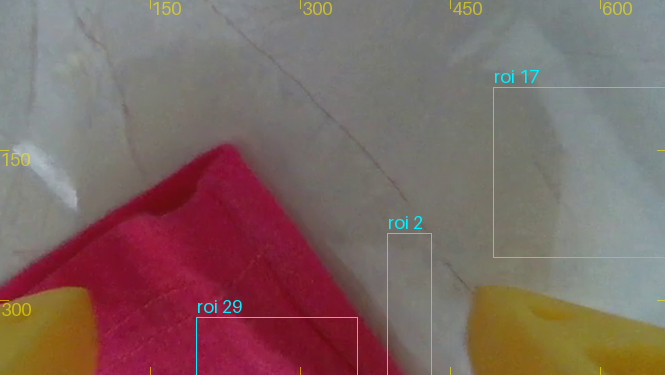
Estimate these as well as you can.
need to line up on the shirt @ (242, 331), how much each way left: 0.7 cm; down: 0.5 cm
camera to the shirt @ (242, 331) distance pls roughly 9.6 cm
